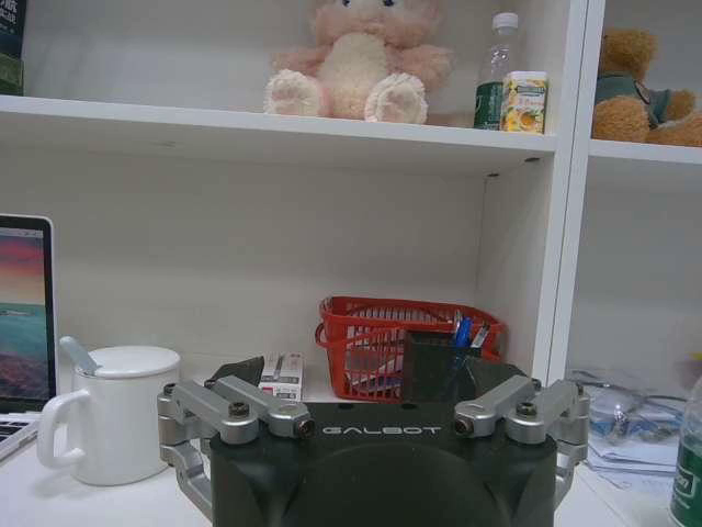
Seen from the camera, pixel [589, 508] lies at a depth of 36 cm.
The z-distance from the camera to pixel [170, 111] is 47 cm.
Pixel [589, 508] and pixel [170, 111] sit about 56 cm from each other.
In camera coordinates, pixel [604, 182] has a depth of 64 cm.
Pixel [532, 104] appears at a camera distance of 50 cm.
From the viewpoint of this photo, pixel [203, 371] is 64 cm away.
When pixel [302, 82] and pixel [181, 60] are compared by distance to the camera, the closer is pixel [302, 82].
